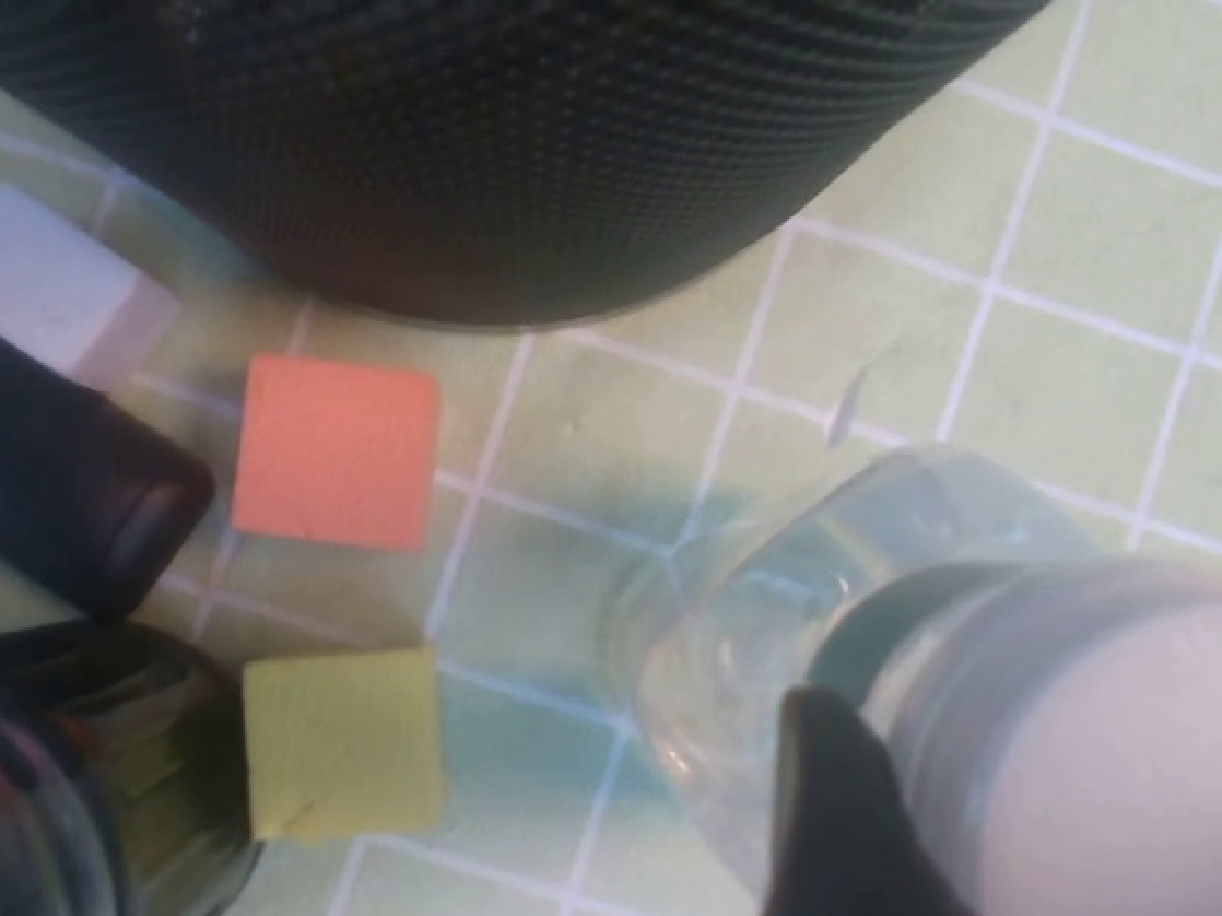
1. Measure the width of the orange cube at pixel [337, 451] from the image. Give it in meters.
0.038 meters.
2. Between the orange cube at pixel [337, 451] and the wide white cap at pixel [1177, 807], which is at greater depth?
The orange cube.
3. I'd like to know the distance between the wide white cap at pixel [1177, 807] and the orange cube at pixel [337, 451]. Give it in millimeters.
200 millimeters.
